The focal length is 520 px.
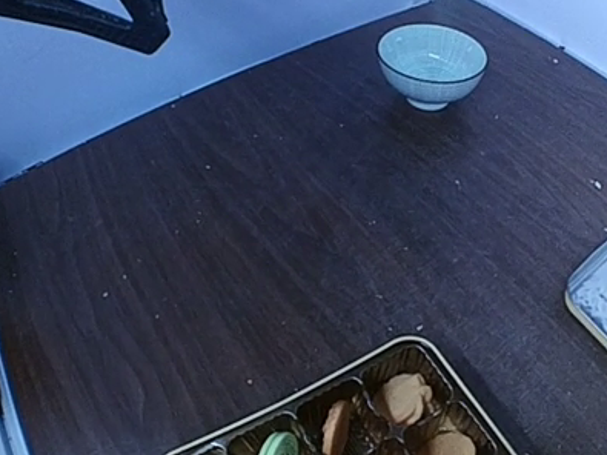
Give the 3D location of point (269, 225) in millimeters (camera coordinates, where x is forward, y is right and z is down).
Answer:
(436, -28, -2)

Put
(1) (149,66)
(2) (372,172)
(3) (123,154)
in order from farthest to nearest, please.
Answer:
(1) (149,66), (3) (123,154), (2) (372,172)

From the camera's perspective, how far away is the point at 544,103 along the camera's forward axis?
52.1cm

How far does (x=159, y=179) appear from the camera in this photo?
0.480 meters

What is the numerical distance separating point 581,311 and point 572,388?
0.202 feet

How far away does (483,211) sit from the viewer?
432 millimetres

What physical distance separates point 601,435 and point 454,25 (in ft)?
1.732

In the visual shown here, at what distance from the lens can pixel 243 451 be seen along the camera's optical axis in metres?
0.274

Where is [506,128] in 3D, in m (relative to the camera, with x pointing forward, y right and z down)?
(0.499, 0.207, -0.100)

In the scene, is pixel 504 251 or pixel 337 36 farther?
pixel 337 36

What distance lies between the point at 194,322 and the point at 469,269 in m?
0.215

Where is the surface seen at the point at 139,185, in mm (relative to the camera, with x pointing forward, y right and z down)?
(478, -156, -40)

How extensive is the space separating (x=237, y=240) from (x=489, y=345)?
0.706 ft

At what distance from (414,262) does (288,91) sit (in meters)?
0.253

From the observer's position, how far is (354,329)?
1.212 ft

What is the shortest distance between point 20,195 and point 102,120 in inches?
5.88

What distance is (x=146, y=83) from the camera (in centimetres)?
58.7

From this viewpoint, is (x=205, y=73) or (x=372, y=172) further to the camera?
(x=205, y=73)

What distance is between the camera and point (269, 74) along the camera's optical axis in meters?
0.579

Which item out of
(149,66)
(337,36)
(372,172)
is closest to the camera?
(372,172)

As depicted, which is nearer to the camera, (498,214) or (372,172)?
(498,214)

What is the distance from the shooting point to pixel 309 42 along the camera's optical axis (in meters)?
0.674

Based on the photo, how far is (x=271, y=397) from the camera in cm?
34.1
